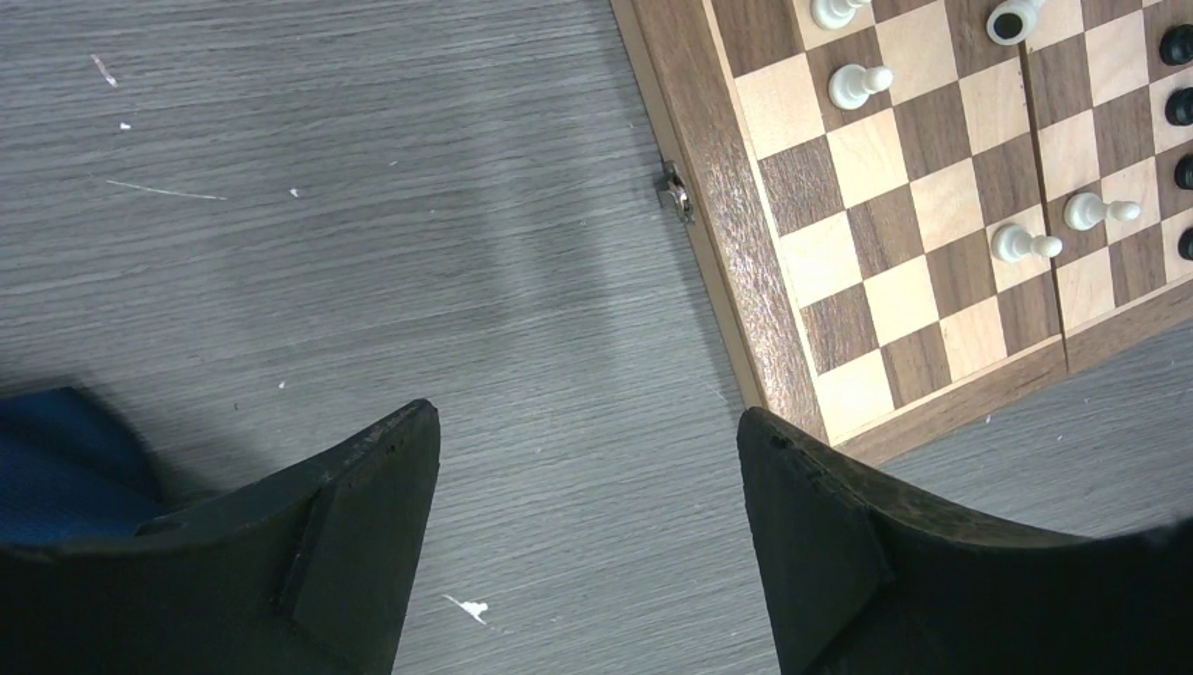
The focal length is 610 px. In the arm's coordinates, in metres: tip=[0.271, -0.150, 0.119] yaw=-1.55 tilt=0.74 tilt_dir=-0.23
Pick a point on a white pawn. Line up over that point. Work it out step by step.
White pawn: pixel (856, 83)
Where the gripper would land: (533, 344)
Error right in the image: about 0.115 m
Error up in the image: about 0.100 m
Image right, in the arm's axes = (cos(yaw), sin(yaw)) = (cos(-1.55), sin(-1.55)) = (0.021, -1.000)
Image up, in the arm's axes = (-sin(yaw), cos(yaw)) = (1.000, 0.021)
Move = error right * image right + error up * image up = 0.115 * (0.021, -1.000) + 0.100 * (1.000, 0.021) = (0.102, -0.113) m
Goal = tip + move = (0.271, -0.150) + (0.102, -0.113) = (0.373, -0.263) m
Distance to move = sqrt(0.102^2 + (-0.113)^2) = 0.152 m
Lined up before the move (within 0.02 m)? 0.152 >= 0.02, so no
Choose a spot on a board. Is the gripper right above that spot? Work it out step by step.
Board: pixel (892, 333)
Where the gripper would land: (533, 344)
Error right in the image: about 0.148 m
Error up in the image: about 0.003 m
Image right, in the arm's axes = (cos(yaw), sin(yaw)) = (cos(-1.55), sin(-1.55)) = (0.021, -1.000)
Image up, in the arm's axes = (-sin(yaw), cos(yaw)) = (1.000, 0.021)
Move = error right * image right + error up * image up = 0.148 * (0.021, -1.000) + 0.003 * (1.000, 0.021) = (0.006, -0.148) m
Goal = tip + move = (0.271, -0.150) + (0.006, -0.148) = (0.277, -0.298) m
Distance to move = sqrt(0.006^2 + (-0.148)^2) = 0.148 m
Lined up (within 0.02 m)? 0.148 >= 0.02, so no
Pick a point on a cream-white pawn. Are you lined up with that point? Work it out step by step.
Cream-white pawn: pixel (1016, 245)
Where the gripper would land: (533, 344)
Error right in the image: about 0.200 m
Error up in the image: about 0.040 m
Image right, in the arm's axes = (cos(yaw), sin(yaw)) = (cos(-1.55), sin(-1.55)) = (0.021, -1.000)
Image up, in the arm's axes = (-sin(yaw), cos(yaw)) = (1.000, 0.021)
Move = error right * image right + error up * image up = 0.200 * (0.021, -1.000) + 0.040 * (1.000, 0.021) = (0.044, -0.199) m
Goal = tip + move = (0.271, -0.150) + (0.044, -0.199) = (0.315, -0.349) m
Distance to move = sqrt(0.044^2 + (-0.199)^2) = 0.204 m
Lined up (within 0.02 m)? 0.204 >= 0.02, so no
